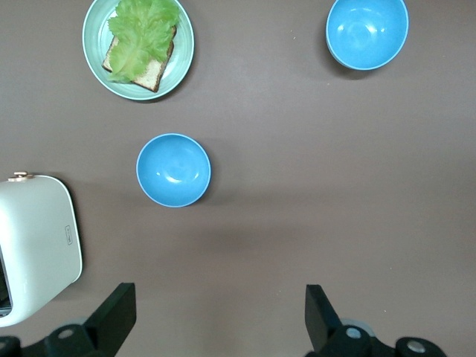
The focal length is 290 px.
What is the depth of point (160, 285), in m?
0.61
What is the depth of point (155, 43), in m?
0.50
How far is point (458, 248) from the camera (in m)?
0.59
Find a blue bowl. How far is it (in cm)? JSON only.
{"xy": [366, 30], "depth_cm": 51.2}
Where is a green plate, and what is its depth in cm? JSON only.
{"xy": [97, 33], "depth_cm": 51.6}
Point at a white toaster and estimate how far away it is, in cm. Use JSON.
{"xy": [40, 248], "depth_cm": 48.0}
